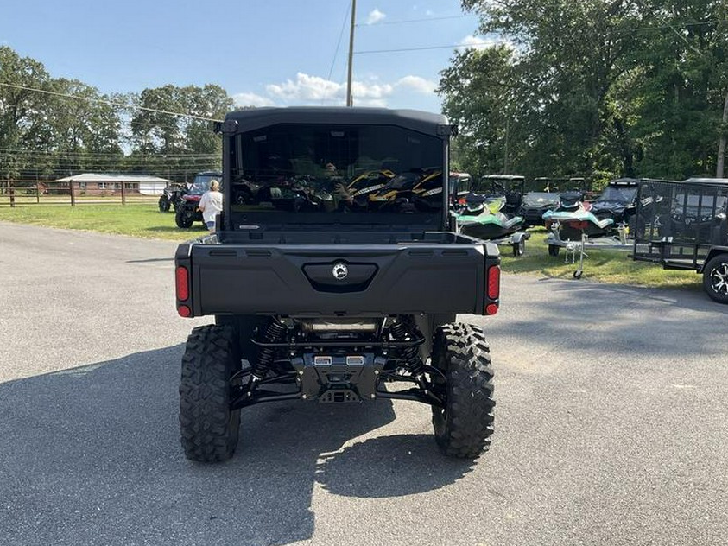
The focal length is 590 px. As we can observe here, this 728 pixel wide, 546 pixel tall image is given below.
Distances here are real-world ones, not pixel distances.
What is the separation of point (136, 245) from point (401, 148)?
12629mm

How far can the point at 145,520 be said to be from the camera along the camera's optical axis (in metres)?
3.04

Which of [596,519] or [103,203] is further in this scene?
[103,203]

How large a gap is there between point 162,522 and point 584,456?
101 inches

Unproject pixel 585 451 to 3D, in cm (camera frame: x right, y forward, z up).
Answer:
(146, 390, -117)

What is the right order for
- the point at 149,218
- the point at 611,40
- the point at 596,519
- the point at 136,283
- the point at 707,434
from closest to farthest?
the point at 596,519, the point at 707,434, the point at 136,283, the point at 149,218, the point at 611,40

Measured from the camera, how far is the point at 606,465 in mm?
3708

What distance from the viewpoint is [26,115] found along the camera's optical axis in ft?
243

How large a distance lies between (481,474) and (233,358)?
5.52 ft

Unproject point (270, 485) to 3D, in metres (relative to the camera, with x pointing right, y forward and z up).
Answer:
(-0.54, 3.44, -1.23)

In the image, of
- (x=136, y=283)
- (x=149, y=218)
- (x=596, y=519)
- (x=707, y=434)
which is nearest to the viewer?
(x=596, y=519)

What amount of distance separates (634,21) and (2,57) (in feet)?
222

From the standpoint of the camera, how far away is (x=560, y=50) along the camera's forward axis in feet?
123

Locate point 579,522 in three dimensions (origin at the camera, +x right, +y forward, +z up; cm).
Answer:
(112, 307, -129)

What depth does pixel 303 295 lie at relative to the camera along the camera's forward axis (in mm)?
3228

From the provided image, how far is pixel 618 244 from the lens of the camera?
38.2 ft

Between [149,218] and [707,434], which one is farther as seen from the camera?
[149,218]

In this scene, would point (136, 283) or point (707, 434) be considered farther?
point (136, 283)

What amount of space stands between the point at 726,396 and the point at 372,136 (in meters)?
3.64

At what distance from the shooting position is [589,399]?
4.86 metres

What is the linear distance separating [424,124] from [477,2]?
40917 mm

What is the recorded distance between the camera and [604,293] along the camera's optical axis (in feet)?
32.6

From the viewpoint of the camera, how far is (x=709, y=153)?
28.0m
